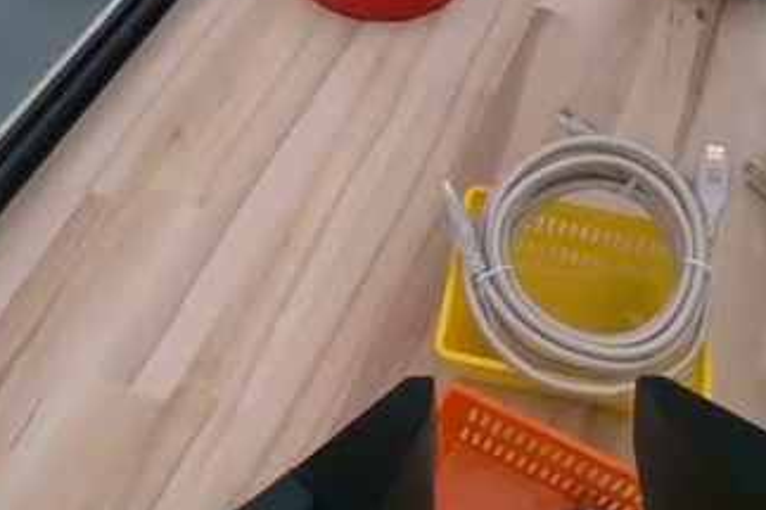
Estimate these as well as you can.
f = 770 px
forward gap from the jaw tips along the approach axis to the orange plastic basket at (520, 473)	274 millimeters
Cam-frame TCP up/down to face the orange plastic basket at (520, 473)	down
